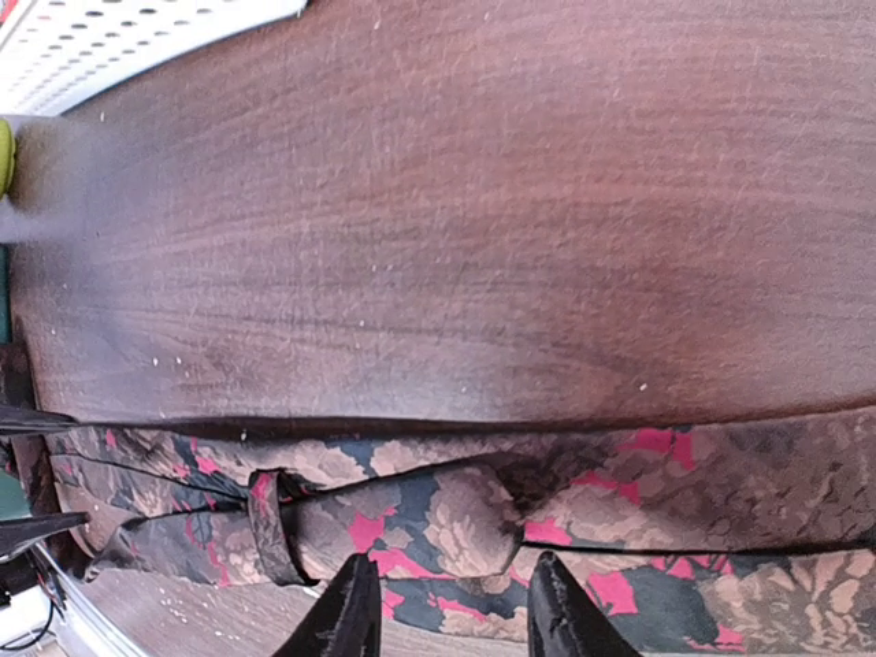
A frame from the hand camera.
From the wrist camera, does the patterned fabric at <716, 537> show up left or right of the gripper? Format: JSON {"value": "right"}
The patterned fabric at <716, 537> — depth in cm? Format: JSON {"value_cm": 10}
